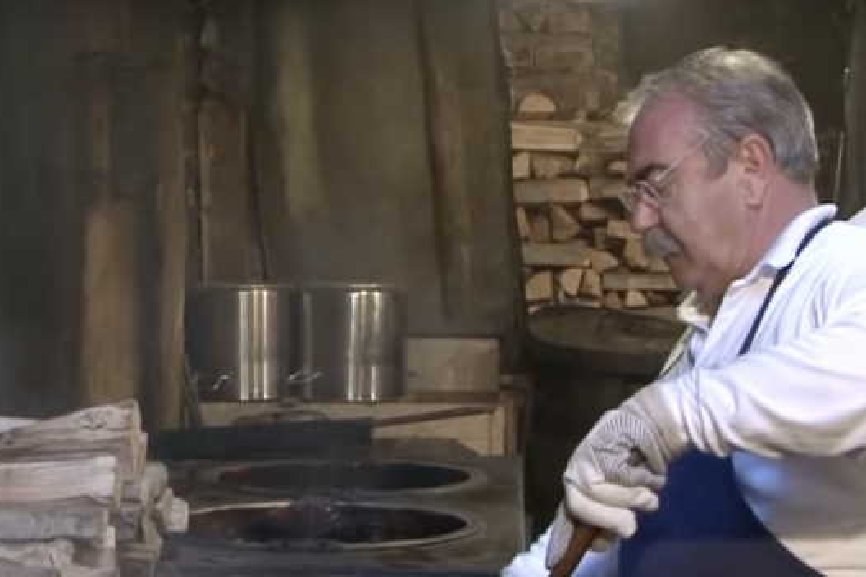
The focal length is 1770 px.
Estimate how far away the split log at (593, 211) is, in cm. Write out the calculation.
Edge pixels: (577, 213), (611, 212)
Physical size ~ 19.4 cm
Apparent size = sqrt((611 - 577)**2 + (213 - 212)**2) = 34 px
Distance = focal length * physical size / apparent size = 1770 * 19.4 / 34 = 1009.9 cm
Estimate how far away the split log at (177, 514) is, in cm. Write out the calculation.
Edge pixels: (178, 497), (175, 532)
Physical size ~ 8.7 cm
Apparent size = sqrt((178 - 175)**2 + (532 - 497)**2) = 35 px
Distance = focal length * physical size / apparent size = 1770 * 8.7 / 35 = 440.0 cm
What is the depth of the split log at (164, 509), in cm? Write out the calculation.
Edge pixels: (168, 487), (162, 530)
Physical size ~ 10.4 cm
Apparent size = sqrt((168 - 162)**2 + (530 - 487)**2) = 43 px
Distance = focal length * physical size / apparent size = 1770 * 10.4 / 43 = 428.1 cm
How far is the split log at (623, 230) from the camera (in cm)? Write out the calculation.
Edge pixels: (605, 231), (640, 236)
Physical size ~ 20.3 cm
Apparent size = sqrt((640 - 605)**2 + (236 - 231)**2) = 35 px
Distance = focal length * physical size / apparent size = 1770 * 20.3 / 35 = 1026.6 cm
